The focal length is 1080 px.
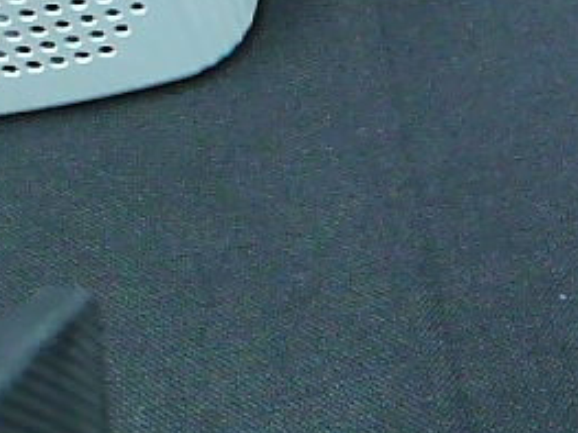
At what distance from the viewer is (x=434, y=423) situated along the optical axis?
37.3 centimetres

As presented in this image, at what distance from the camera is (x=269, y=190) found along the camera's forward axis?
0.44m

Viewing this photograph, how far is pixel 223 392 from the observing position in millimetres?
398

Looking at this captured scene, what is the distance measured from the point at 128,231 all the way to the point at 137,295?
0.03 m

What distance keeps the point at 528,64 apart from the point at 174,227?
0.16 m

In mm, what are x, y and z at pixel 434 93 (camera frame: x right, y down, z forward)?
(60, -51, 448)

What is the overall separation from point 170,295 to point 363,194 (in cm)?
8.2

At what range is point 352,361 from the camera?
0.39 metres

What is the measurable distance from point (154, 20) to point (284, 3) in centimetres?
7.6

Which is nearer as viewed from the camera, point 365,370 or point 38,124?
point 365,370

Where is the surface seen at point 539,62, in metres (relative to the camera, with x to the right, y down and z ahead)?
(0.105, -0.064, 0.444)

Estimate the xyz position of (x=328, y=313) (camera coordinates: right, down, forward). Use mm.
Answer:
(15, 35, 405)

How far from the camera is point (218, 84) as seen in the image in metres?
0.48

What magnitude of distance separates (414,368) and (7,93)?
21.4 cm

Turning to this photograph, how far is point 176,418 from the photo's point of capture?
39.7cm

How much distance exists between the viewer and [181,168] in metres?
0.46

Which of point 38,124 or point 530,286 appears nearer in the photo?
point 530,286

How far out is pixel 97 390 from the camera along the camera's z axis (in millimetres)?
124

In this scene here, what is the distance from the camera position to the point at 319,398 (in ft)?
1.27

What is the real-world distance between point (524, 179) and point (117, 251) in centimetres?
16.2
